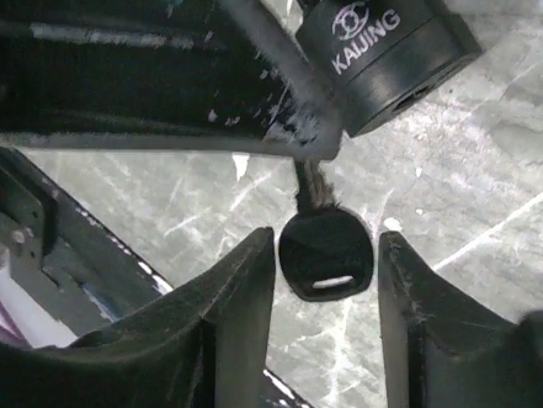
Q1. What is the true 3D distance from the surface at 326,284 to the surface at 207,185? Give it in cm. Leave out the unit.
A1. 16.5

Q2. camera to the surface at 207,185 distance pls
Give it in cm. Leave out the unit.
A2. 30.3

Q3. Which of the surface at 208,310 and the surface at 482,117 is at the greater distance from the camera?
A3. surface at 482,117

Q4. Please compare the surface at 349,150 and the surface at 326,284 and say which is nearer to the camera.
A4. surface at 326,284

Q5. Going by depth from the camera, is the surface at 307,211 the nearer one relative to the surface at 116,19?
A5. No

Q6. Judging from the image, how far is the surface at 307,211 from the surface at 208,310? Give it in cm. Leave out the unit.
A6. 6.3

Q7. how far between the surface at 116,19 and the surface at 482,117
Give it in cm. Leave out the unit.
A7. 13.5

